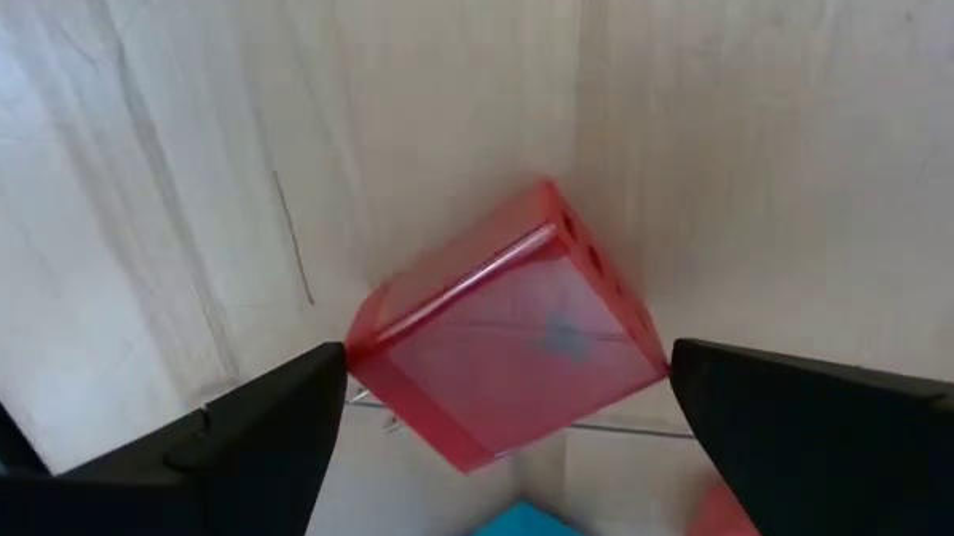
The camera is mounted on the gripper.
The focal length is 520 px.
### What translation, sideways and vertical only, points the jaws at the red block? Use meters.
left 0.003 metres / up 0.008 metres

### what is distance of the red block to the camera
Use meters.
about 0.103 metres

